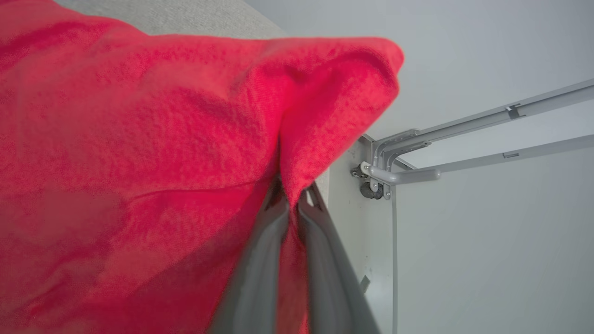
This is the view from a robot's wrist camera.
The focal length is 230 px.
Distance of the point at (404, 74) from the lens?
63 cm.
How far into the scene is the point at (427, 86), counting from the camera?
66 cm.
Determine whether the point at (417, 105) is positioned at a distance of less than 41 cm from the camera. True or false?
False.
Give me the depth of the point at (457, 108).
74 cm.
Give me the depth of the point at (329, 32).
54 cm.
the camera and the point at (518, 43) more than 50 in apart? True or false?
False.
